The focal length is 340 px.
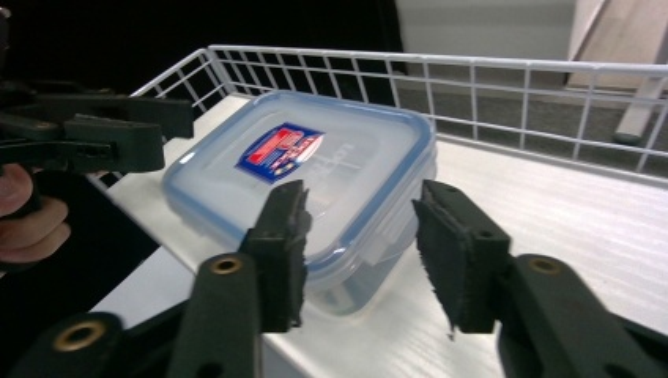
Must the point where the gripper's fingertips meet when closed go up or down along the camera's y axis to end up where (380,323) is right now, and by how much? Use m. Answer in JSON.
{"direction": "down", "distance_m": 0.050}

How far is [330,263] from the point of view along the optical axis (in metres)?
0.10

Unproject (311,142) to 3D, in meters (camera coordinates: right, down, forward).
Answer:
(-0.012, -0.024, 0.179)

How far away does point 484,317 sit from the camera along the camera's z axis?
7.6 centimetres

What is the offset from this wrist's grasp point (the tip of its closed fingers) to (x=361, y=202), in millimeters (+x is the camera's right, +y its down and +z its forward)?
(1, -2, 9)

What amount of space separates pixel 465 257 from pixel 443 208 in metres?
0.02

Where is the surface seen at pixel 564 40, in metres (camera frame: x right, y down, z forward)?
(0.874, -0.562, 1.283)

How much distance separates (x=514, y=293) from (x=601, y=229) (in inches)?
4.28

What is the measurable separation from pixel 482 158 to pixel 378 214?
4.08 inches

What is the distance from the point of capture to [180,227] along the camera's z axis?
0.23 metres

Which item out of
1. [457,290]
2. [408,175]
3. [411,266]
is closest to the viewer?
[457,290]

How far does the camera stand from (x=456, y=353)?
127 millimetres

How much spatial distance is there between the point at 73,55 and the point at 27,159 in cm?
43.1

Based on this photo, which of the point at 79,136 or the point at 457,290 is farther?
the point at 79,136

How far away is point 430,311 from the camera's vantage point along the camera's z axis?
0.14 meters

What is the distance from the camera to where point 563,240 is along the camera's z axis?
14.5 centimetres

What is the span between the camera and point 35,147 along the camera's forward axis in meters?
0.15

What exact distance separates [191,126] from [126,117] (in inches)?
1.50

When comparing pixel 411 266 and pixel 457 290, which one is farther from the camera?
pixel 411 266

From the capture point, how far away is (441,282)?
3.38 inches

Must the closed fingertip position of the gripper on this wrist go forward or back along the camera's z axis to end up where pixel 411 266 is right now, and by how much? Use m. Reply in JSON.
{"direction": "forward", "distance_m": 0.042}

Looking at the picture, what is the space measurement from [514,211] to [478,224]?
0.10 metres

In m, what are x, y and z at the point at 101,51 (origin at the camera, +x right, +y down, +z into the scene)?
(-0.341, -0.202, 0.500)

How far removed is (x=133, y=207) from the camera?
258 mm

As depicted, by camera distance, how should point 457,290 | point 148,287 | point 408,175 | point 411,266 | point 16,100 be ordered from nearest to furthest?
1. point 457,290
2. point 408,175
3. point 411,266
4. point 16,100
5. point 148,287

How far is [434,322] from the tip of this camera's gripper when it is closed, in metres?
0.06

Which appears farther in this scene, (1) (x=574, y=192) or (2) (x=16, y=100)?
(2) (x=16, y=100)
